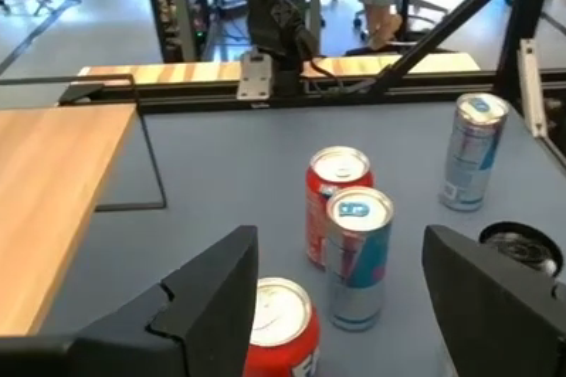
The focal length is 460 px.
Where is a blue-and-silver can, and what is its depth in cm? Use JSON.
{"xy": [481, 111], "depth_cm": 50.0}
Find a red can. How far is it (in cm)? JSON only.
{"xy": [283, 355], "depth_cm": 29.8}
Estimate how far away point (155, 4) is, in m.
2.579
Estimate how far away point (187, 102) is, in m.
0.762
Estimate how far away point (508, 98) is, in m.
0.760
